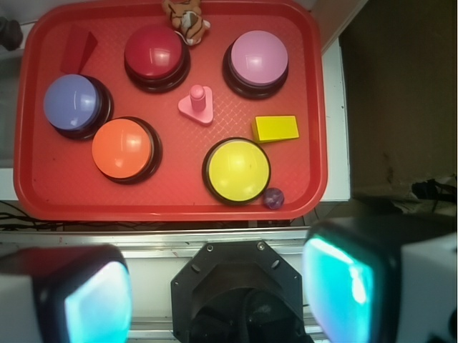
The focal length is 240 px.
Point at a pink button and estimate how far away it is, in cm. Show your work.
Pixel: (258, 61)
Edges: (227, 58), (288, 58)
Size in pixels = 288 - 227 = 61 px
True size ~ 7.3 cm
Distance from the camera = focal length * true size / size in pixels = 240 * 7.3 / 61 = 28.7 cm
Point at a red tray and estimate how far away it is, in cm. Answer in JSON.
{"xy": [43, 192], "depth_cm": 29.6}
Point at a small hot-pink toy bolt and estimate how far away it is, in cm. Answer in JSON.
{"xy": [197, 104], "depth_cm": 26.9}
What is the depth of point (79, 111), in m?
0.280
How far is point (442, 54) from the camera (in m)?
0.206
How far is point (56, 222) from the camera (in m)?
0.298
